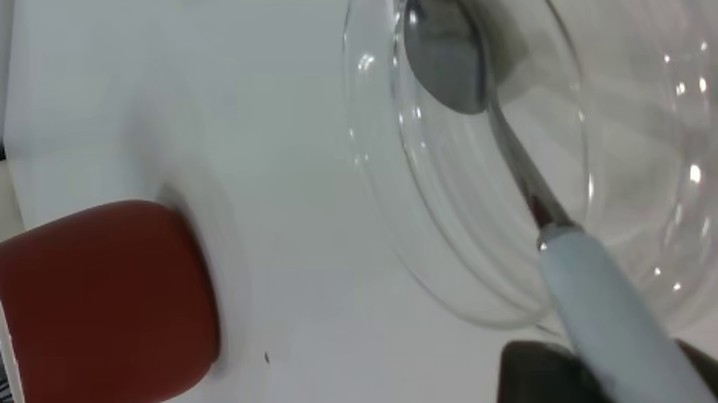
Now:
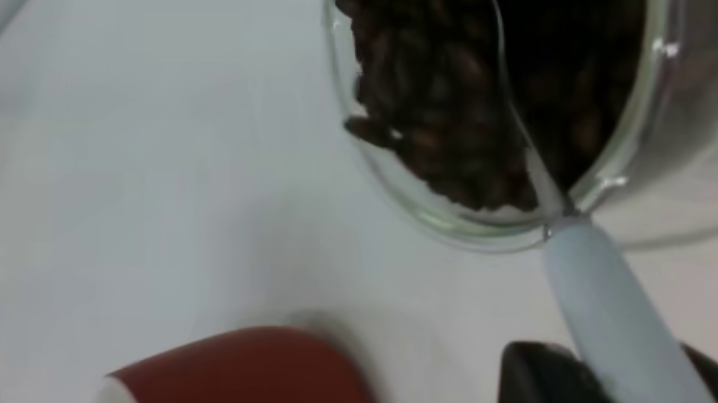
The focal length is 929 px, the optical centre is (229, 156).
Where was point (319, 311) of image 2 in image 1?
[170, 190]
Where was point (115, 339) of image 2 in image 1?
hidden
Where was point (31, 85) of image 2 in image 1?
[29, 108]
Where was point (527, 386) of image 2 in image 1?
on the gripper
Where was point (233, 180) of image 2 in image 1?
[118, 112]
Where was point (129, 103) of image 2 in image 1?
[69, 87]
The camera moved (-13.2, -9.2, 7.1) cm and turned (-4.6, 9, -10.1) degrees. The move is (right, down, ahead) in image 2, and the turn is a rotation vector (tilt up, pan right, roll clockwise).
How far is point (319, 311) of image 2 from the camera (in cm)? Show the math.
Same point in image 1: (170, 190)
Lens distortion: small
With the camera's turn undone = (170, 190) rotated by (4.6, -9, 10.1) degrees = (23, 91)
Disparity in x = 23 − 319 = -296 px
Pixels from centre = 23 − 229 = -206 px
Depth = (focal length × move right − pixels from centre × move ahead) ÷ disparity = (929 × (-13.2) − (-206) × 7.1) ÷ (-296) = (-12262.8 − (-1462.6)) ÷ (-296) = -10800.2 ÷ (-296) = 36.5 cm
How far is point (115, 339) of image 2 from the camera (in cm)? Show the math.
Same point in image 1: hidden, so can't triangulate
Estimated depth ≈ 57.2 cm
